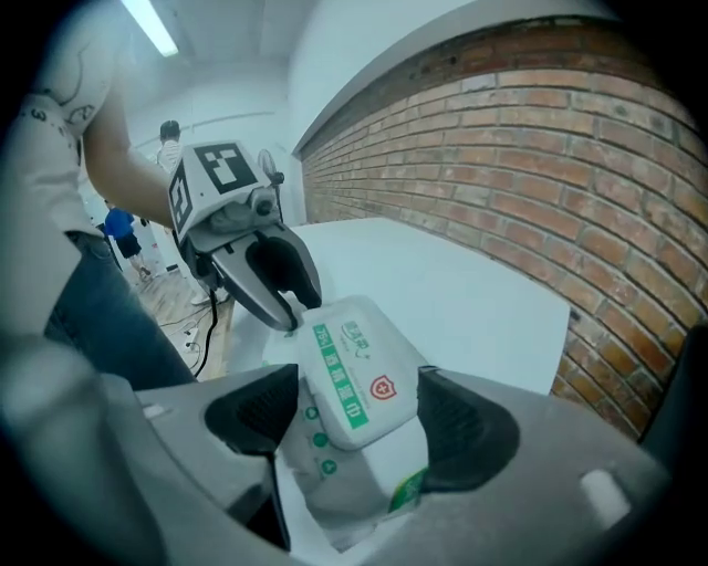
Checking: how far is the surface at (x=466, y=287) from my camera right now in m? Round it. 0.29 metres.
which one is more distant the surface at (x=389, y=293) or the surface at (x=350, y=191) The surface at (x=350, y=191).
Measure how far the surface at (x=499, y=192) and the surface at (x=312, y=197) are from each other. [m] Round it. 2.00 metres.
